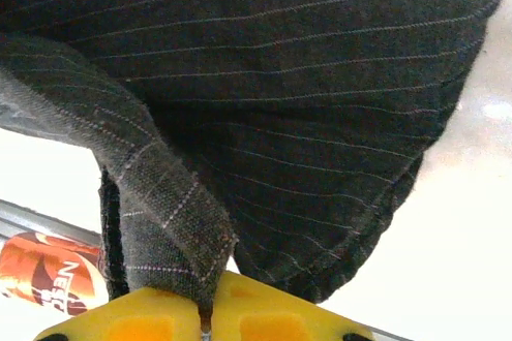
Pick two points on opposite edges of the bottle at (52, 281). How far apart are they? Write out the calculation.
True size ≈ 5.2 cm
Opposite edges: (47, 306), (63, 239)
Size in pixels = √((63 − 47)² + (306 − 239)²) = 69 px
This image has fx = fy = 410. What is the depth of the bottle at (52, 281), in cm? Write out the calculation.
Depth = focal length × true size / size in pixels = 410 × 5.2 / 69 = 30.9 cm
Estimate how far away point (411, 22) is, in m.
0.134
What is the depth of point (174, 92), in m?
0.189
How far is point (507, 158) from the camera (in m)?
0.148
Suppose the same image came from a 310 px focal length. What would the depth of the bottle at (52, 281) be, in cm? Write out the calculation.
Depth = focal length × true size / size in pixels = 310 × 5.2 / 69 = 23.4 cm
